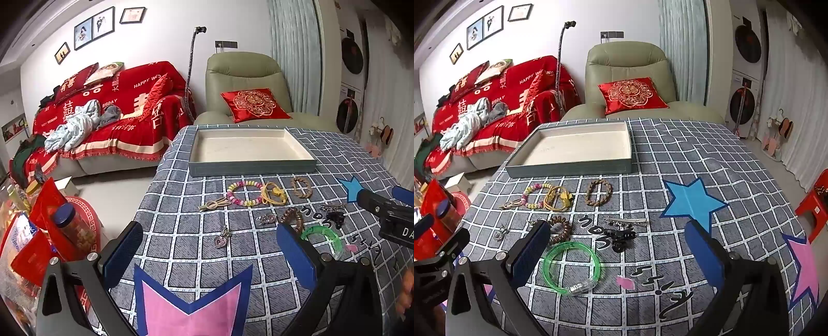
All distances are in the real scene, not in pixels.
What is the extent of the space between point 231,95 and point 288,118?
45.7 cm

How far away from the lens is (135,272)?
0.554ft

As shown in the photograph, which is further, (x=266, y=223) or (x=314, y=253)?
(x=266, y=223)

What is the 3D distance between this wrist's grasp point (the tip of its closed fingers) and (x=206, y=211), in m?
0.128

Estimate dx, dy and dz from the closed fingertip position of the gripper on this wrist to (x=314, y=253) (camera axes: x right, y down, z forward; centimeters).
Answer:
(5.4, 0.5, -6.9)

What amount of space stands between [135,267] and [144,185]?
111.8 centimetres

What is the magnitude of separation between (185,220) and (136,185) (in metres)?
1.117

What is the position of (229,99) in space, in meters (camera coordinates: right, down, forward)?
(0.155, -0.580, 1.092)

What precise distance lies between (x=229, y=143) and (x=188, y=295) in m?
0.395

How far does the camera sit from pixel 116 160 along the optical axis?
1063 mm

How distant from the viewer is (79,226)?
353 mm

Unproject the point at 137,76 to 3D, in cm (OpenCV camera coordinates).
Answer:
(-72.2, -101.7, 126.5)

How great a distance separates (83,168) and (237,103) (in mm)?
1367

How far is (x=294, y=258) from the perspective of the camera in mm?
71

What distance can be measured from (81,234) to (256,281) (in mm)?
510

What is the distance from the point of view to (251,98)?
3.355 feet

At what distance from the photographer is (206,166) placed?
1.037 feet

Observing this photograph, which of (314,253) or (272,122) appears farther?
(272,122)

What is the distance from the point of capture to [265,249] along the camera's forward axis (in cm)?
19.0

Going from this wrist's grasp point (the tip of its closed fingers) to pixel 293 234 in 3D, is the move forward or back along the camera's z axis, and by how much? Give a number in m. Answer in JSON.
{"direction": "back", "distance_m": 0.049}

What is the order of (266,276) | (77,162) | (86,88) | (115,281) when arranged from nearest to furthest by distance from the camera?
1. (115,281)
2. (266,276)
3. (77,162)
4. (86,88)

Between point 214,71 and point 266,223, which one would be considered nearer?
point 266,223

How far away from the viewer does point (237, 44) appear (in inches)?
52.91

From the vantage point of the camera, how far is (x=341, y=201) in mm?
236

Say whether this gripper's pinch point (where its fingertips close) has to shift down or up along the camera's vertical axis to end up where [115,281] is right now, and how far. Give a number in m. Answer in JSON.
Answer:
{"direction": "down", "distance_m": 0.021}

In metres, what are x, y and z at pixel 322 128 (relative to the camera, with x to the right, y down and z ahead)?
(0.735, -0.311, 0.803)

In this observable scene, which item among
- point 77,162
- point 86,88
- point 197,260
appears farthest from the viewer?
point 86,88
